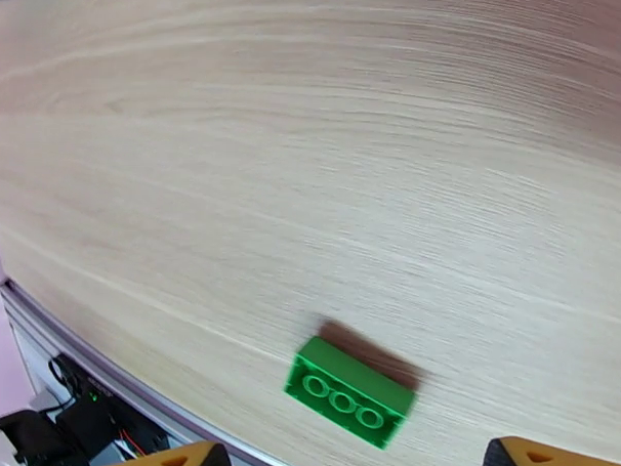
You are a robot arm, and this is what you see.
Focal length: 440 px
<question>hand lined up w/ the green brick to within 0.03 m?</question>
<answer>Nope.</answer>
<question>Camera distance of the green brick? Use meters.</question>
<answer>Approximately 0.211 m.</answer>
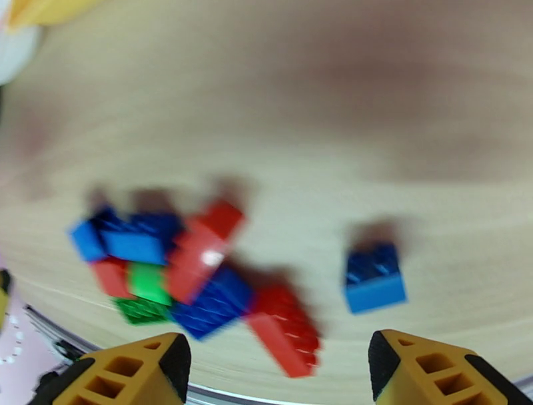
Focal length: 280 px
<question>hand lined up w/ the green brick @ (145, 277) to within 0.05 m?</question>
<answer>Nope.</answer>
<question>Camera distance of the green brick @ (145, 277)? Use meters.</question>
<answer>Approximately 0.174 m.</answer>
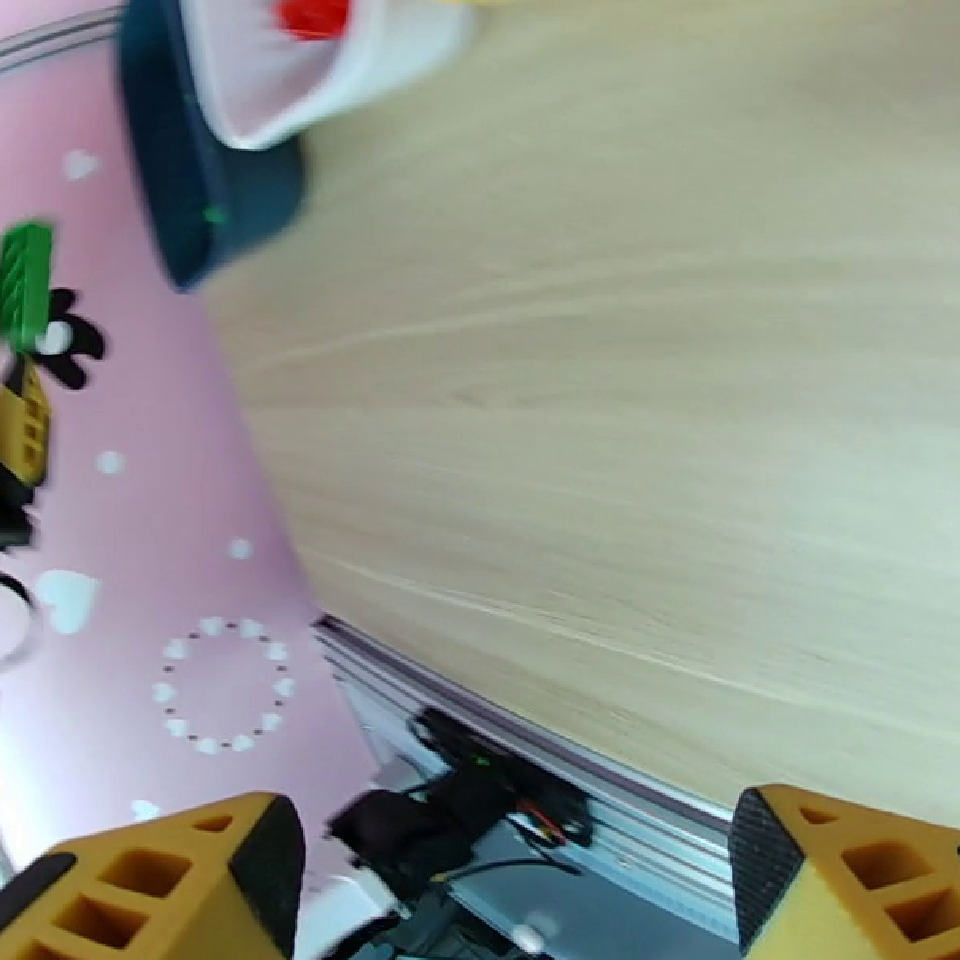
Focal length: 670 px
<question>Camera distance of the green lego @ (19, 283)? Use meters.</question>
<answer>Approximately 0.251 m.</answer>
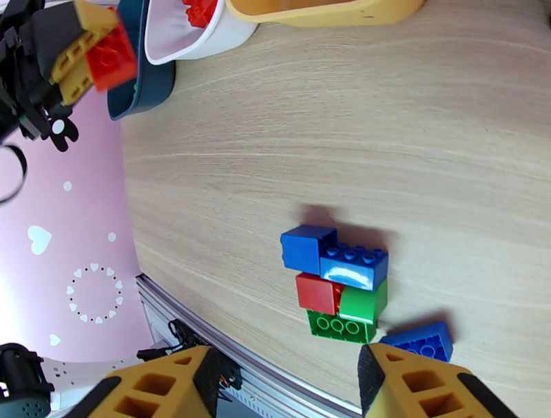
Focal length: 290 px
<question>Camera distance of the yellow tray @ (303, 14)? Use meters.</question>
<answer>Approximately 0.146 m.</answer>
